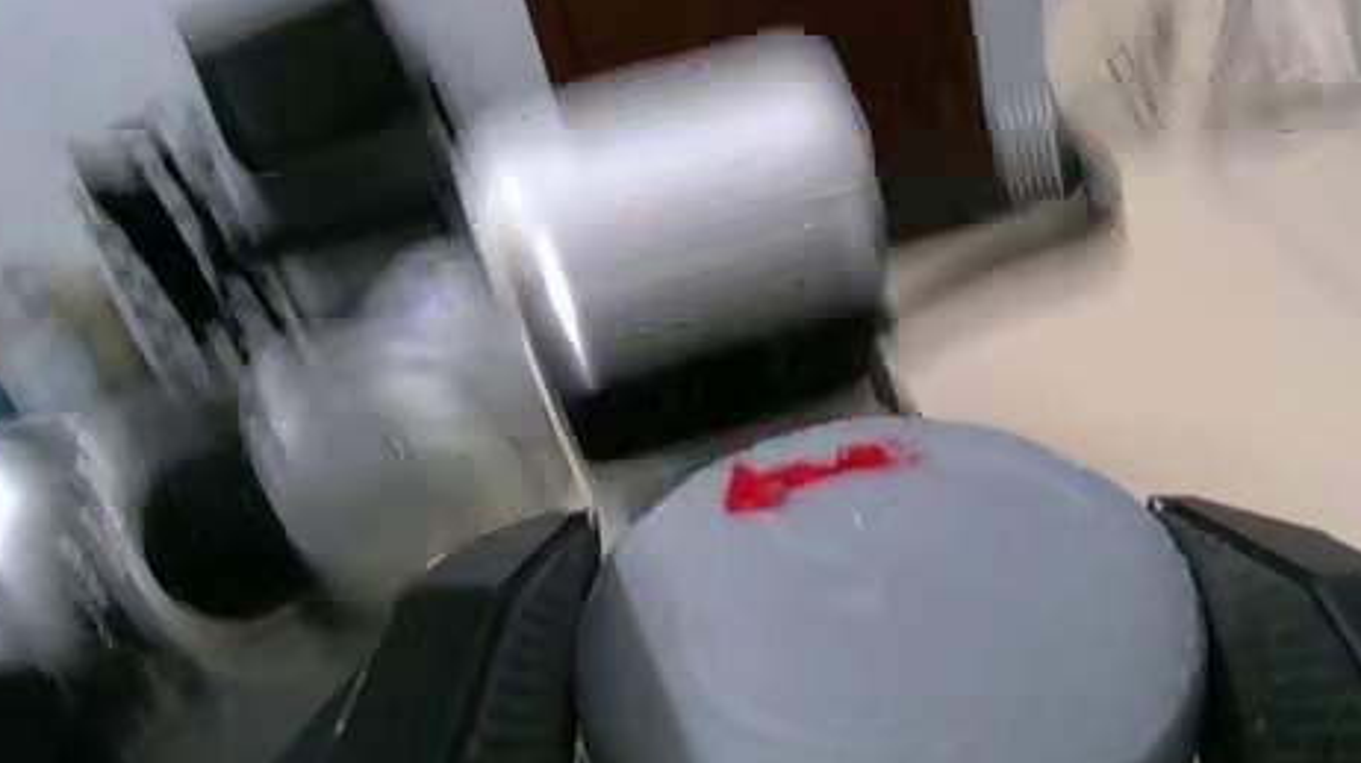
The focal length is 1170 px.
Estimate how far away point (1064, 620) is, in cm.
8.6
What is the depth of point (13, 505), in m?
0.266
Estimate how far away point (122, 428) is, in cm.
26.9
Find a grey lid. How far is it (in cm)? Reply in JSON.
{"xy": [894, 702], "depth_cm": 8.1}
